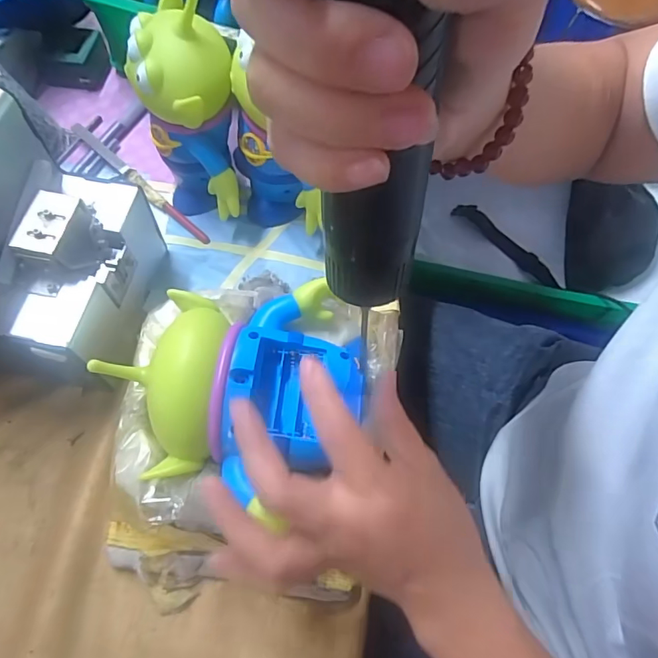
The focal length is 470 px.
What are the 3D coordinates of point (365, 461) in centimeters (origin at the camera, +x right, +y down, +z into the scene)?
(1.6, 5.7, 20.5)

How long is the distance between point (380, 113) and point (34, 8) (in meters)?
0.522

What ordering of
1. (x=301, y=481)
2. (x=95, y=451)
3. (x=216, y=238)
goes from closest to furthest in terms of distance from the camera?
(x=301, y=481) < (x=95, y=451) < (x=216, y=238)

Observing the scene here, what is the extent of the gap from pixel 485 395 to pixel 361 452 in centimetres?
26.2

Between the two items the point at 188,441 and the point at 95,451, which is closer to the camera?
the point at 188,441

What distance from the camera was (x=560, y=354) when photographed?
0.457m

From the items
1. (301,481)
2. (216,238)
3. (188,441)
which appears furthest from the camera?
(216,238)

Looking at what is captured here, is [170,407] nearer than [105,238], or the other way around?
[170,407]

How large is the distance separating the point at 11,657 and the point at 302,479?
22.1 centimetres

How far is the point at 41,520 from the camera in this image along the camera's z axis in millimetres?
298

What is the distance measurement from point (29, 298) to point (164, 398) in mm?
109

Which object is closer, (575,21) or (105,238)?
(105,238)

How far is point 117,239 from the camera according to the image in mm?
309

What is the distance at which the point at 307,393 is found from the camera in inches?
8.59

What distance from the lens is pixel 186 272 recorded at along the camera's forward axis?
383 mm

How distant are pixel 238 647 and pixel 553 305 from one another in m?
0.681

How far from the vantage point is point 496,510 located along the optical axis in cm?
36.9

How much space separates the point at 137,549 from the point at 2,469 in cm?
11.9

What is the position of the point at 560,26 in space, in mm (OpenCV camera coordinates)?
(550, -720, 1151)

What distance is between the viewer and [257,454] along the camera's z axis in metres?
0.203

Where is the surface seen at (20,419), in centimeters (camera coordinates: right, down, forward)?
(-21.7, 6.4, 32.9)

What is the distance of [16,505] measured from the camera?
0.305 metres

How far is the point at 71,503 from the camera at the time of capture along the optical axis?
0.989 feet
